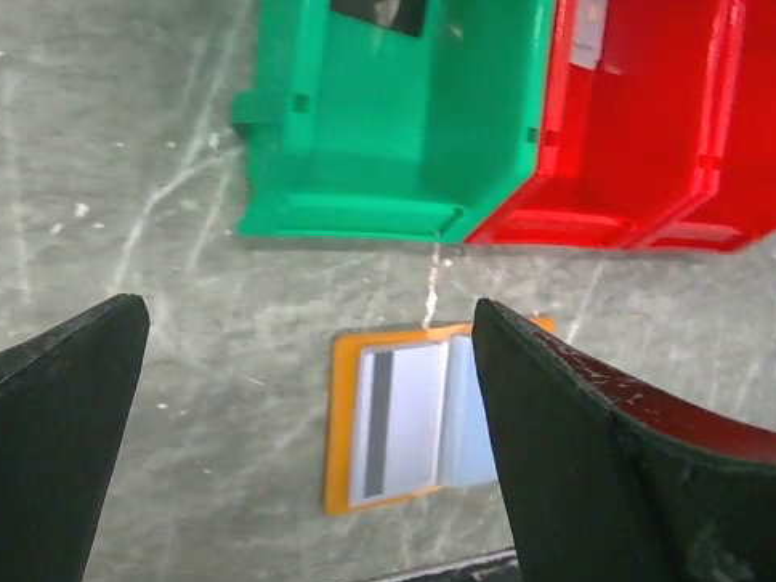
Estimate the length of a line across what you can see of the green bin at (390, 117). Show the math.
Actual size ≈ 12.7 cm
Edges: (260, 26), (547, 54)
Size in pixels = √((547 - 260)² + (54 - 26)²) = 288 px
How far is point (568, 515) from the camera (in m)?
0.09
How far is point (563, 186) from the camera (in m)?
0.40
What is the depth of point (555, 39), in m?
0.28
